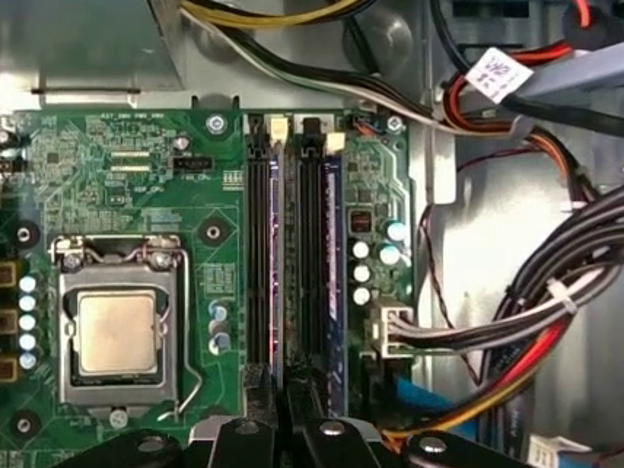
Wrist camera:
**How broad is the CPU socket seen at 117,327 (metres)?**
Around 0.045 metres

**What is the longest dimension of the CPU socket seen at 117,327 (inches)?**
Around 2.6 inches

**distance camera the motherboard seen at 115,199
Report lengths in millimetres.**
Around 230 millimetres

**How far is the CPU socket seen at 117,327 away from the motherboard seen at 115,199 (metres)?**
Around 0.050 metres

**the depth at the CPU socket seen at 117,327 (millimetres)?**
Around 223 millimetres

